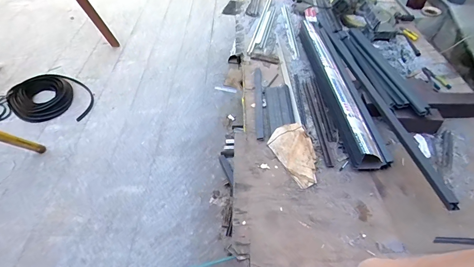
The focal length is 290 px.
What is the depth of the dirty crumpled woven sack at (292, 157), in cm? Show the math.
Opposite edges: (275, 129), (316, 183)
Actual span ≈ 27.4 cm
Span in the image = √((316 - 275)² + (183 - 129)²) = 68 px
Distance from the camera = focal length × actual span / span in the image = 290 × 27.4 / 68 = 116.9 cm
